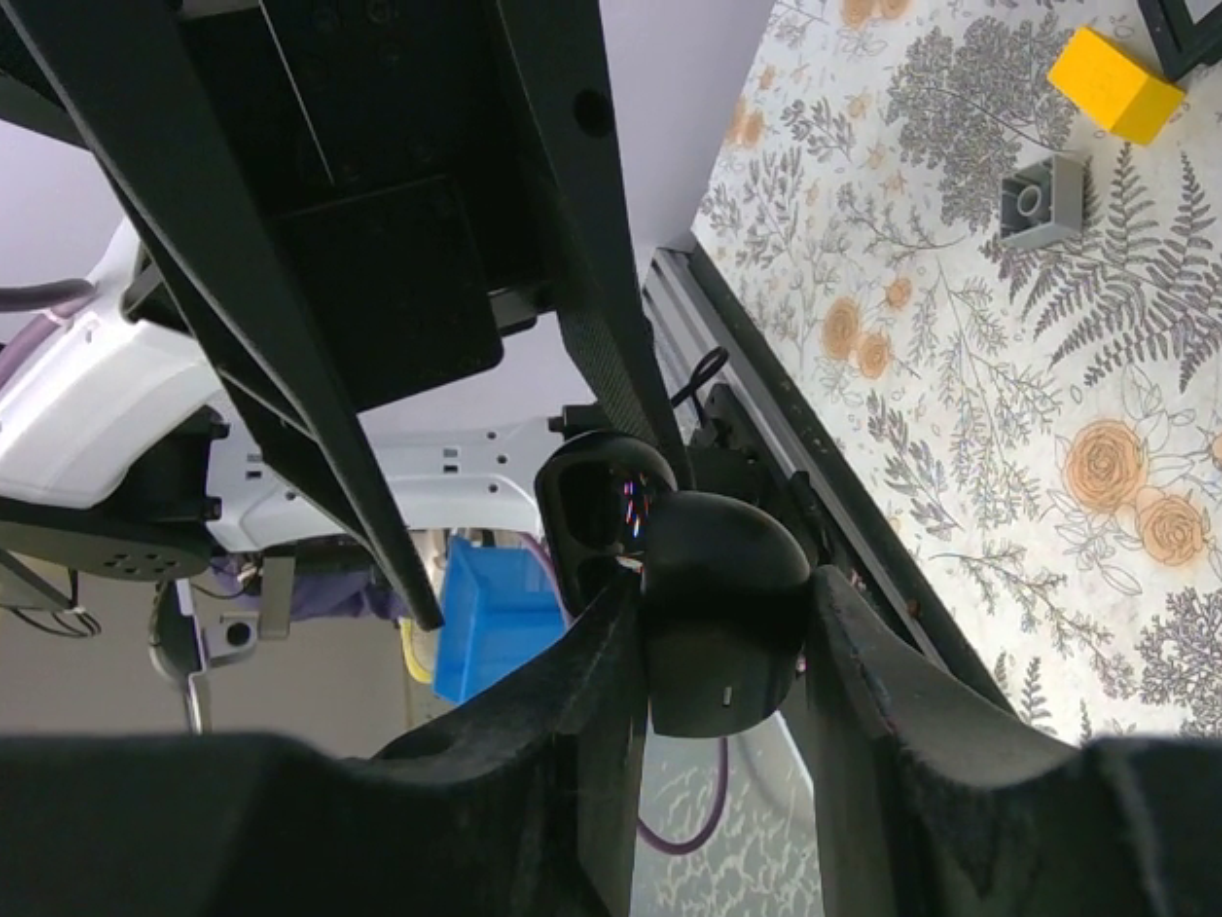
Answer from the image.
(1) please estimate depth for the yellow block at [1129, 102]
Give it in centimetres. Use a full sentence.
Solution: In camera coordinates, the yellow block at [1129, 102] has a depth of 33 centimetres.
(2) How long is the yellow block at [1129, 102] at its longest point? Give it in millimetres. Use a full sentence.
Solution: In real life, the yellow block at [1129, 102] is about 53 millimetres long.
